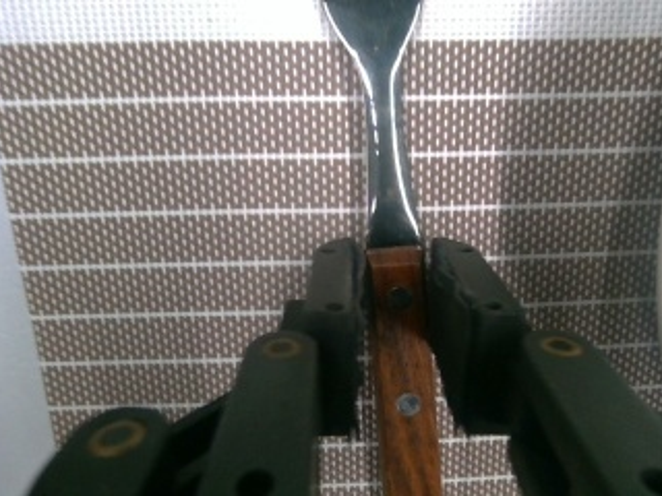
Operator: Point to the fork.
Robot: (394, 197)
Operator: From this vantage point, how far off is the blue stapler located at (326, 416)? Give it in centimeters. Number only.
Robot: blue stapler not visible
